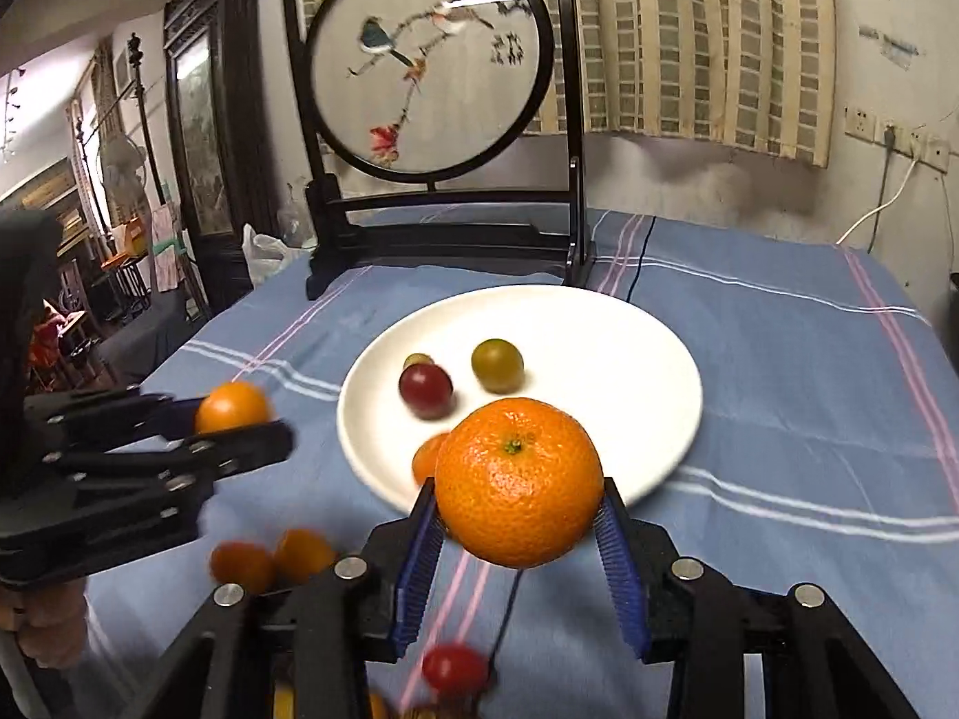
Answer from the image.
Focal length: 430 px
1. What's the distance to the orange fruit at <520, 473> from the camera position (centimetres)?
About 9.9 centimetres
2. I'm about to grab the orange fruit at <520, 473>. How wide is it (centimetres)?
About 4.3 centimetres
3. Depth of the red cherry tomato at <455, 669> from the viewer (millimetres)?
About 153 millimetres
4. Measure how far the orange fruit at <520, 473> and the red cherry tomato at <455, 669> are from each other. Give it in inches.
About 4.7 inches
